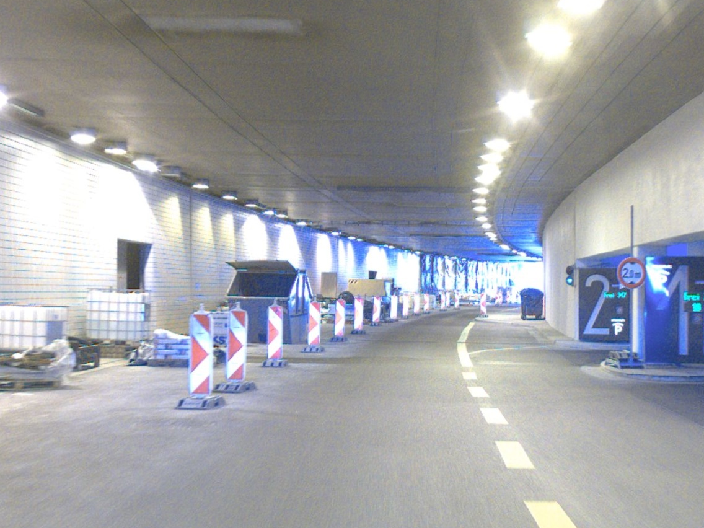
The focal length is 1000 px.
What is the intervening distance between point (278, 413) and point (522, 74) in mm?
5668

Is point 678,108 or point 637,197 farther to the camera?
point 637,197

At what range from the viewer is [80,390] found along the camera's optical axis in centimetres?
1499

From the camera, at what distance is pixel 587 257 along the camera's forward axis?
27.9 m

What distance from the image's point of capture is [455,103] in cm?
1634

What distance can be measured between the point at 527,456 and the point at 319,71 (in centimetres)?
689

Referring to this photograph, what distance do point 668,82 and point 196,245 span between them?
19762 mm

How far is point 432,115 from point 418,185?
39.7 feet

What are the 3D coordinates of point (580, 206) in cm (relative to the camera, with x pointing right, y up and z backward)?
(658, 158, -2846)

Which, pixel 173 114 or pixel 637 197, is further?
pixel 637 197

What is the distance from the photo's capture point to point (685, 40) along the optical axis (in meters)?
12.0

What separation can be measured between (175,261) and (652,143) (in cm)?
1521

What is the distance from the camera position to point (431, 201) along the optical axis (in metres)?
34.6

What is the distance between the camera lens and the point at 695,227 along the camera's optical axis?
50.7 feet

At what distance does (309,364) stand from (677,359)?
7389 mm

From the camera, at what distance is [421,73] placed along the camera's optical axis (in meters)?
14.1

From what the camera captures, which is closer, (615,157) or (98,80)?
(98,80)

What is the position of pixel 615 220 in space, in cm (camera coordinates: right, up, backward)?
(601, 95, -2258)

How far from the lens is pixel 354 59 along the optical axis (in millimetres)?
13626

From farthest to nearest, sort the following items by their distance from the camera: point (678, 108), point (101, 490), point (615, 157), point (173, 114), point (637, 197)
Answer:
point (615, 157)
point (637, 197)
point (173, 114)
point (678, 108)
point (101, 490)

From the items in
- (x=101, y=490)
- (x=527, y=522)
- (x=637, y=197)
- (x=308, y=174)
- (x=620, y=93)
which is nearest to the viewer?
(x=527, y=522)

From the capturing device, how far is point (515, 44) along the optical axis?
12.4 m

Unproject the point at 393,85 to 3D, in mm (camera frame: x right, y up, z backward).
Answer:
(636, 2555, -15093)
